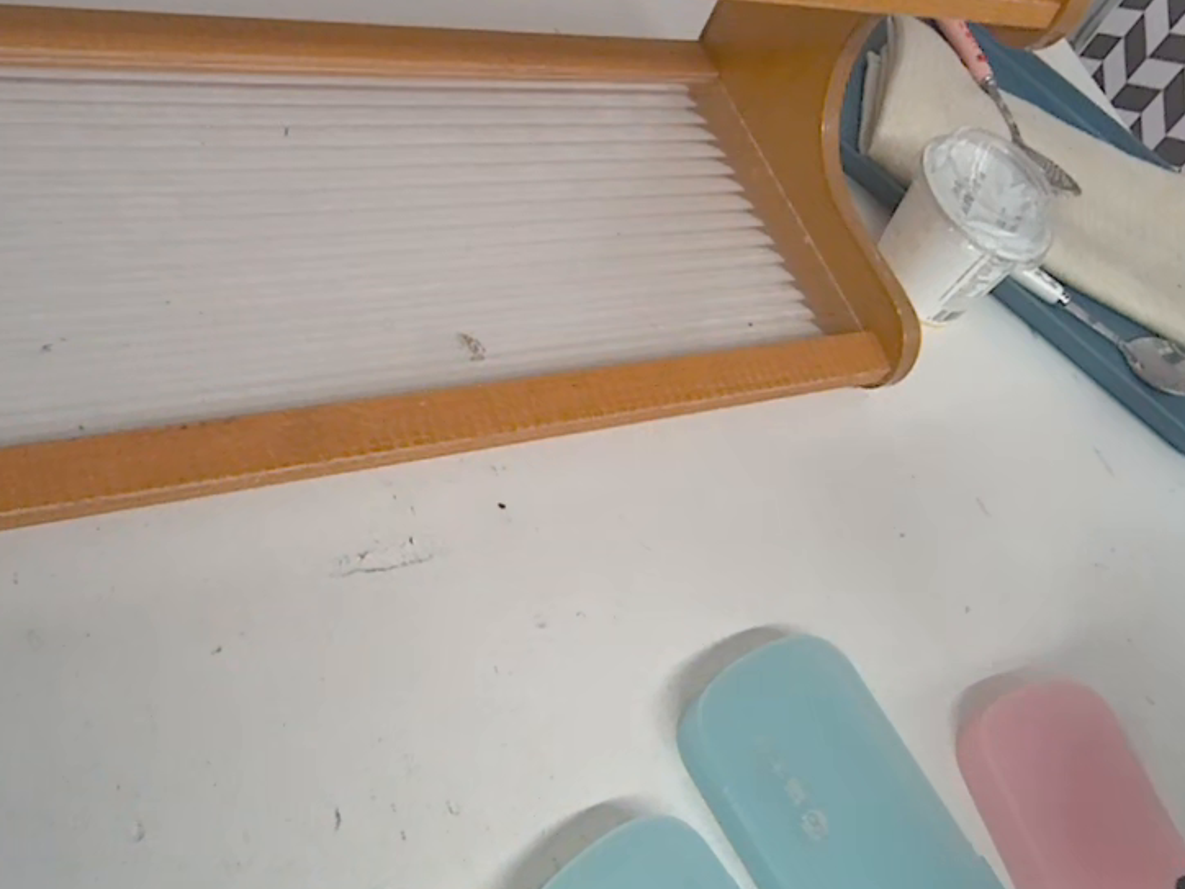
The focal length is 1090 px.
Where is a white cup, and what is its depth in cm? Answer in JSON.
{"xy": [971, 225], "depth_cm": 49.8}
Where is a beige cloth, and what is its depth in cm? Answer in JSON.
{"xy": [1146, 225], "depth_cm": 64.3}
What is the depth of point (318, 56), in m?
0.431
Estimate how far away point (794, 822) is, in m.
0.360
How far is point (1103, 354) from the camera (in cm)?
57.6
